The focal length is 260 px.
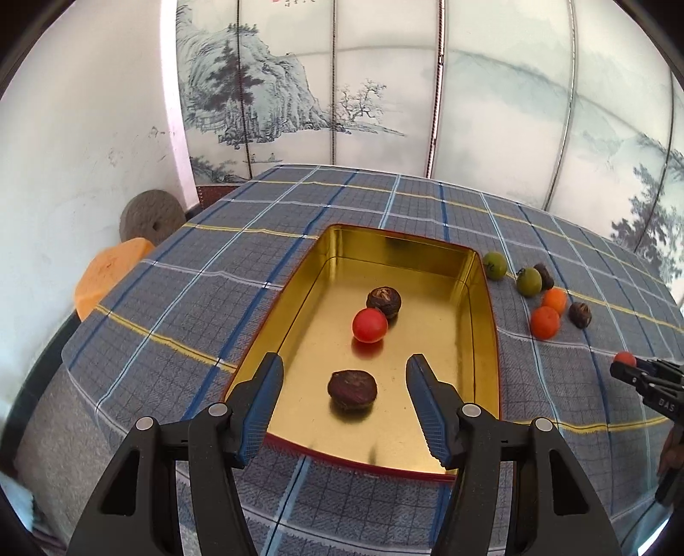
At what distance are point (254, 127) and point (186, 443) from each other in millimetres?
1429

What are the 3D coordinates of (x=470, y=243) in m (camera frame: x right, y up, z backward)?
(0.194, 0.070, -0.366)

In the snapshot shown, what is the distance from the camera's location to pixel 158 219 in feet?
4.033

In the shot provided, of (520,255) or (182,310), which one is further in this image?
(520,255)

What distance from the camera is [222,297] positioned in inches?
10.86

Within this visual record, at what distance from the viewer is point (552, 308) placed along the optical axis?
23.1 centimetres

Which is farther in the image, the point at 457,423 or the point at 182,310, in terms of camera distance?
the point at 182,310

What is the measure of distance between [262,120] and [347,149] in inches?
18.86

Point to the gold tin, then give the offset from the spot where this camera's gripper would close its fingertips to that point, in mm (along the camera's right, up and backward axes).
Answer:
(487, 342), offset (119, -9, -59)

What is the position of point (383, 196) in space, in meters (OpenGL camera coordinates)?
(0.078, 0.181, -0.484)

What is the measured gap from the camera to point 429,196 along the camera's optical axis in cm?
49.8

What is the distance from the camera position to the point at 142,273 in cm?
30.8

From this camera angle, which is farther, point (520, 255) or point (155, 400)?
point (520, 255)

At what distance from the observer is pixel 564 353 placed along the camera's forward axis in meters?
0.212

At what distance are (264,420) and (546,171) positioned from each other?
1.085 m

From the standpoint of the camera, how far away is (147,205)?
1142 mm

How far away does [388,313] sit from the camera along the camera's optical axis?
246 mm

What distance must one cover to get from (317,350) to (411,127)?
910 mm
